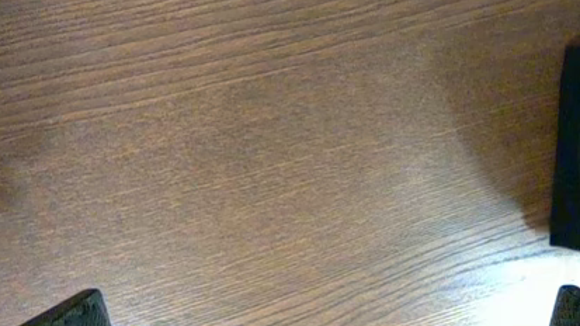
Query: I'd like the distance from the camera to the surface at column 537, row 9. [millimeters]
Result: Maybe 267 mm.
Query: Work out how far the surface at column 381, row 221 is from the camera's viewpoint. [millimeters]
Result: Somewhere near 285 mm.
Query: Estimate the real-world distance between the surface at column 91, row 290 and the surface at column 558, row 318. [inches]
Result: Approximately 3.8 in.
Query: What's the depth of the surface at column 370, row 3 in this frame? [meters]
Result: Estimated at 0.262 m.
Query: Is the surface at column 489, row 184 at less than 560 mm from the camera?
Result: yep
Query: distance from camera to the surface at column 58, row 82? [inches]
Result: Close to 10.3 in.
